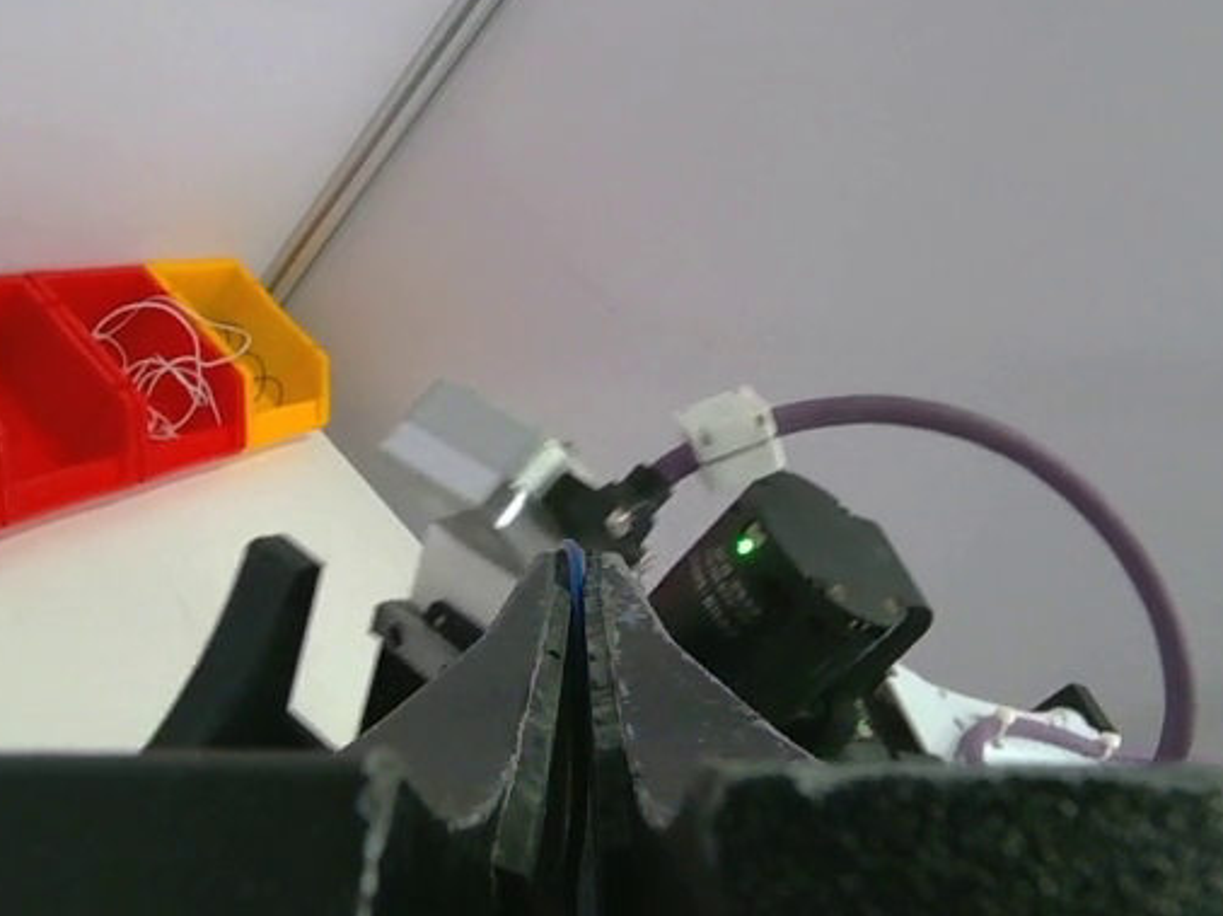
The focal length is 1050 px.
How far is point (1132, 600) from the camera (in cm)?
84.8
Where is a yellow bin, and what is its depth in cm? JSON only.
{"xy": [216, 286], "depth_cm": 97.8}
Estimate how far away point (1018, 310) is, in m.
0.83
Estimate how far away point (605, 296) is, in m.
0.96
